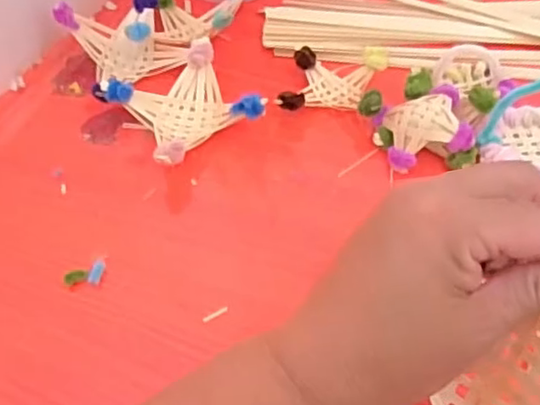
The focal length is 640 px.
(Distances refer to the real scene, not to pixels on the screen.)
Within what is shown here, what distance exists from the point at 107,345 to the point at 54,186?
129 mm

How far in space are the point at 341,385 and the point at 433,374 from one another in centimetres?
3.3

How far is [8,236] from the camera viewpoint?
38.6 centimetres

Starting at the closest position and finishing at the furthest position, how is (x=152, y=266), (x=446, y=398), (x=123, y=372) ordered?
(x=446, y=398)
(x=123, y=372)
(x=152, y=266)

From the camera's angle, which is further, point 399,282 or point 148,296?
point 148,296

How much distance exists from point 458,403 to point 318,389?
101 millimetres

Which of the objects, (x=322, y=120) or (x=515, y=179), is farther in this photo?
(x=322, y=120)

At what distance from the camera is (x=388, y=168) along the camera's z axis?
16.27 inches

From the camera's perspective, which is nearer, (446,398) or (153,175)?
(446,398)

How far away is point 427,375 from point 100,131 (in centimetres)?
30.4

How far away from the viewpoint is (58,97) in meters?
0.473

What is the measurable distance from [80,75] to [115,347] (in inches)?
9.46

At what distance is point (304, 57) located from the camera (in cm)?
46.4

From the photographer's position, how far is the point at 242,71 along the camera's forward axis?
1.605 ft

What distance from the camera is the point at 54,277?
364mm

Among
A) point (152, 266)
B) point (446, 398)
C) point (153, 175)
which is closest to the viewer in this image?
point (446, 398)

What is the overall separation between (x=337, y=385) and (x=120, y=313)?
165 millimetres

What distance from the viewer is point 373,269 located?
0.724 ft

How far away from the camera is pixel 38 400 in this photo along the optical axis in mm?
317

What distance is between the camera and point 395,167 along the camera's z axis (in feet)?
1.345

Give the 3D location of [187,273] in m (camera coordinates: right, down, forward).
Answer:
(-0.047, 0.041, 0.364)

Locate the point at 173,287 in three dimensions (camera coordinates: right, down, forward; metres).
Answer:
(-0.055, 0.048, 0.358)

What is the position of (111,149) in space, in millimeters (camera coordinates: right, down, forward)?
(-109, -37, 436)
